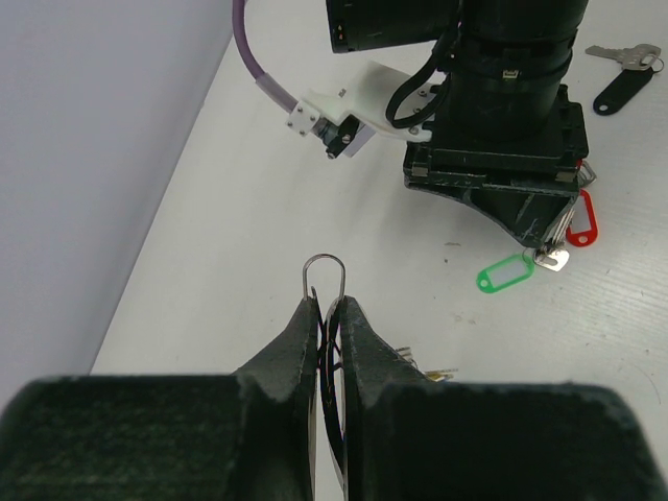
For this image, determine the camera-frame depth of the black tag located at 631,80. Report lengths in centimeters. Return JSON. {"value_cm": 32.6}
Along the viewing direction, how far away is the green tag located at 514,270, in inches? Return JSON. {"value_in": 13.6}
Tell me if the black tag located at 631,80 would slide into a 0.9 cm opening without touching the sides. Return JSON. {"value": false}
